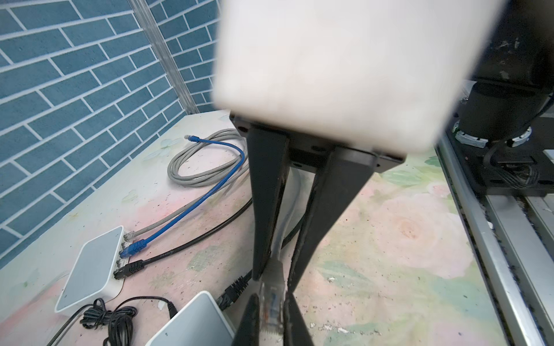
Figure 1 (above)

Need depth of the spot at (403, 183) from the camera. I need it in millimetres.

Somewhere near 256 millimeters.

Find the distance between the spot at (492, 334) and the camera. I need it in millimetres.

About 142 millimeters from the camera.

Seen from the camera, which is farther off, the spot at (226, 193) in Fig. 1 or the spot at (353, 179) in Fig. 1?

The spot at (226, 193) in Fig. 1 sits farther back.

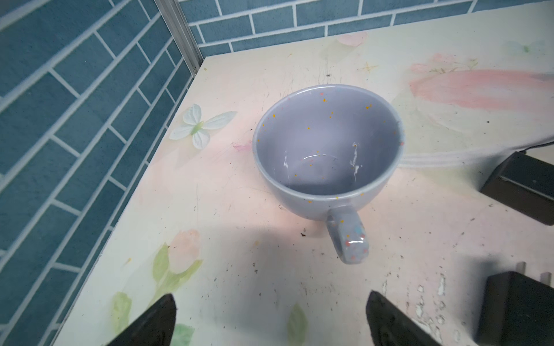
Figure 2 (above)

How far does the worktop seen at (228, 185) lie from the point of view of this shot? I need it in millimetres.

Close to 253 millimeters.

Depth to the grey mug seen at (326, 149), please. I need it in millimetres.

I'd estimate 224 millimeters.

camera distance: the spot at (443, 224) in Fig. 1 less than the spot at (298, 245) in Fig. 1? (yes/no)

No

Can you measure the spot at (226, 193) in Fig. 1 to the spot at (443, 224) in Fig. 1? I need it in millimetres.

Looks like 296 millimeters.

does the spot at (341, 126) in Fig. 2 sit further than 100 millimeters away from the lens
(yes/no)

Yes

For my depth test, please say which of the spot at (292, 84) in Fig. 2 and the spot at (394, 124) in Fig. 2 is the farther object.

It would be the spot at (292, 84) in Fig. 2.

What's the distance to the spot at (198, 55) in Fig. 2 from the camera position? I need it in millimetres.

Its depth is about 480 millimeters.

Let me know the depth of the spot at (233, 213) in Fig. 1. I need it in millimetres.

Its depth is about 302 millimeters.

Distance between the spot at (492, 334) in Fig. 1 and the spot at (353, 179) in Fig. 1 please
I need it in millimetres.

It comes to 172 millimeters.

